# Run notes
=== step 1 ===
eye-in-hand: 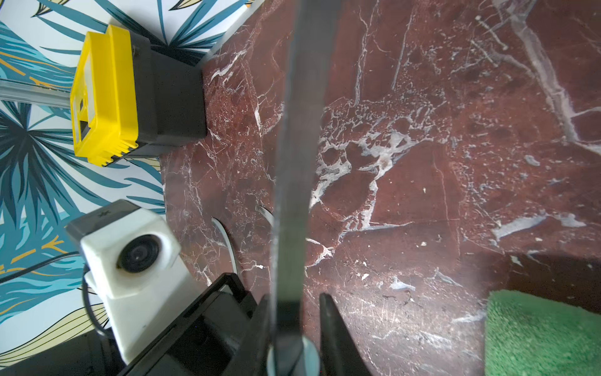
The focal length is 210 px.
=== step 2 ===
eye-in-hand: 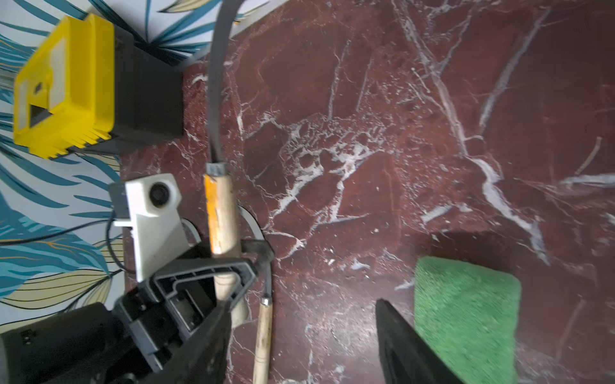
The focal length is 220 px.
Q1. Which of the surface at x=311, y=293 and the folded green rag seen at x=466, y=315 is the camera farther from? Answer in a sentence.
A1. The surface at x=311, y=293 sits farther back.

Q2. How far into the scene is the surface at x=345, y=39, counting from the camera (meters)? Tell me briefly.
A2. Roughly 0.307 m from the viewpoint.

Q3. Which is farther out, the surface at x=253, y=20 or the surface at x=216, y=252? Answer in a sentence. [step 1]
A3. The surface at x=216, y=252 sits farther back.

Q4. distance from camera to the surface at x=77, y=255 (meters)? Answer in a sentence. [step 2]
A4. The camera is 0.561 m from the surface at x=77, y=255.

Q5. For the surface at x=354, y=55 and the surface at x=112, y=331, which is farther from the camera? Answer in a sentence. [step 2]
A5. The surface at x=354, y=55 sits farther back.

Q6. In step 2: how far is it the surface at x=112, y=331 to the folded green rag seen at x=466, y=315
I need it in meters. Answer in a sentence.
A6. The distance is about 0.317 m.

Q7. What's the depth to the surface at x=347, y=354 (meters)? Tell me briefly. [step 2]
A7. Approximately 0.299 m.

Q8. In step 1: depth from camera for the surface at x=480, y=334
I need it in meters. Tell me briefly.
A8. Depth: 0.191 m.

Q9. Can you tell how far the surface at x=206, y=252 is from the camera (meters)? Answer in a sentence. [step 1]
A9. It's 0.499 m away.

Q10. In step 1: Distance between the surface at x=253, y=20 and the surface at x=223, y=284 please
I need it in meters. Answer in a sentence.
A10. That's roughly 0.377 m.

